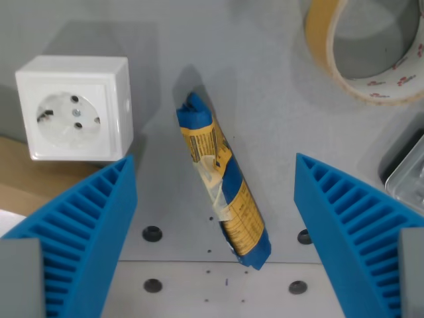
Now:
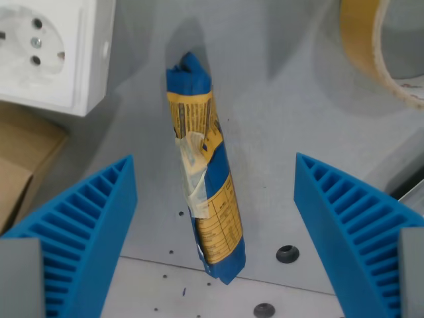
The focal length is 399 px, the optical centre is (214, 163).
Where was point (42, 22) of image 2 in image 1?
[78, 97]
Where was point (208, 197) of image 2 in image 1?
[228, 203]
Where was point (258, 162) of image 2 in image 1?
[266, 166]
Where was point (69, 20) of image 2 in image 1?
[98, 94]
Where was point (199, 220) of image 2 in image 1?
[224, 222]
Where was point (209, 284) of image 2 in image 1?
[246, 272]
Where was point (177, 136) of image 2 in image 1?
[194, 161]
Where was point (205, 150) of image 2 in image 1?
[219, 166]
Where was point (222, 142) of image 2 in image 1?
[232, 156]
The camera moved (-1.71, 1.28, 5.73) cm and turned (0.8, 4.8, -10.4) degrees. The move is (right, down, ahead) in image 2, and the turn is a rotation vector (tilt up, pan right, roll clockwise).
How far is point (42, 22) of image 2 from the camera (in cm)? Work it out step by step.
Match in image 1: (78, 97)
Lens distortion: small
Corrected for the turn = (78, 97) rotated by (-0.8, -4.8, 10.4) degrees = (54, 73)
Shift in y = 73 - 22 = 51 px
Pixels from centre = 73 - 163 = -90 px
Depth = (focal length * move down - pixels from centre * move ahead) / shift = (399 * 1.28 - (-90) * 5.73) / 51 = (510.72 - (-515.7)) / 51 = 1026.42 / 51 = 20.1 cm
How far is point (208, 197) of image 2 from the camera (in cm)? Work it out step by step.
Match in image 1: (228, 203)
Lens distortion: small
Corrected for the turn = (228, 203) rotated by (-0.8, -4.8, 10.4) degrees = (187, 208)
Shift in x = 187 - 208 = -21 px
Pixels from centre = 187 - 214 = -27 px
Depth = (focal length * move right - pixels from centre * move ahead) / shift = (399 * (-1.71) - (-27) * 5.73) / (-21) = (-682.29 - (-154.71)) / (-21) = -527.58 / (-21) = 25.1 cm
